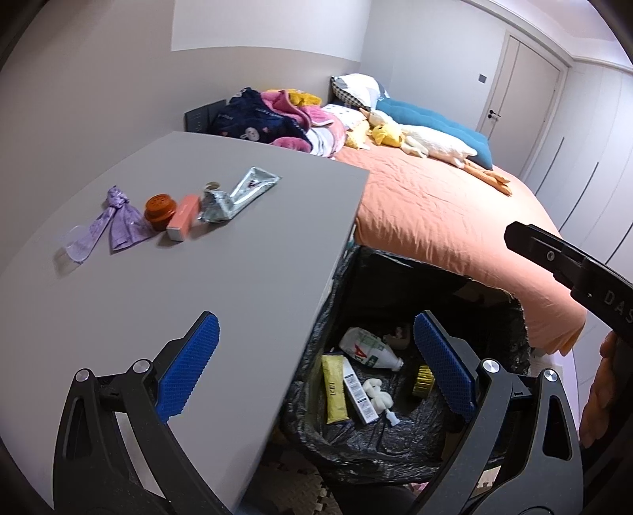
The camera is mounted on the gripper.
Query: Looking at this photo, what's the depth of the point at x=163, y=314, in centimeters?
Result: I'd say 18.7 cm.
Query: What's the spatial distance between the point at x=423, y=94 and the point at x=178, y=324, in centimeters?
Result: Roughly 307.0 cm in a straight line.
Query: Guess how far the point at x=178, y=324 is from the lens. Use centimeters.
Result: The point at x=178, y=324 sits about 18.4 cm away.
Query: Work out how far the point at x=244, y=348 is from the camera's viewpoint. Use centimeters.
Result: Somewhere near 18.3 cm.
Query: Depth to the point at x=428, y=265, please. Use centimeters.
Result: Somewhere near 40.9 cm.
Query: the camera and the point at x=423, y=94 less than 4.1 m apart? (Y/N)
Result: Y
